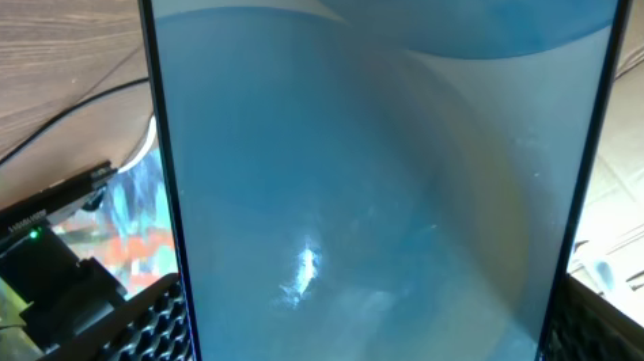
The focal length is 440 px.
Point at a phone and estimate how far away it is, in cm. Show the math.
Location: (383, 34)
Opposite edges: (161, 141), (596, 146)
Span in pixels = √((596 - 161)² + (146 - 141)²) = 435 px
Actual span ≈ 7.7 cm
Distance from the camera = focal length · actual span / span in pixels = 440 · 7.7 / 435 = 7.8 cm
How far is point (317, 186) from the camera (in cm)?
8.2
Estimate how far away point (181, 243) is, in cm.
8.7
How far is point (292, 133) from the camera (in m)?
0.079
